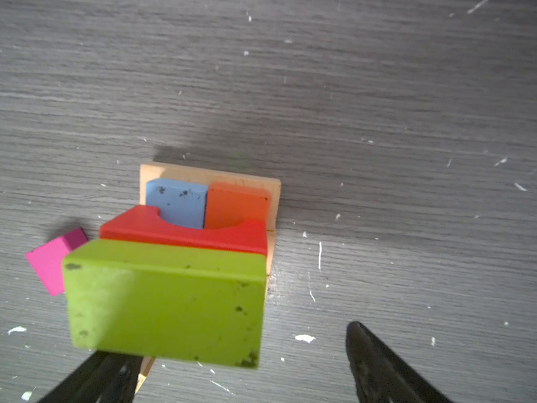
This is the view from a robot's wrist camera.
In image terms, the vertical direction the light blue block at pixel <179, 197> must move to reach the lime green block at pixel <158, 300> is down.
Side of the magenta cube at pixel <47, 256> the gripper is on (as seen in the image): right
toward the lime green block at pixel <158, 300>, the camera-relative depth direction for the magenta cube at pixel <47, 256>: closer
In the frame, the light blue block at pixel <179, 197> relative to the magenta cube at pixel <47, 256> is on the right.
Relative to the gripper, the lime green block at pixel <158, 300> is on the left.
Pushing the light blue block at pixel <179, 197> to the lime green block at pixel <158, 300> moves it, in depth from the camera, closer
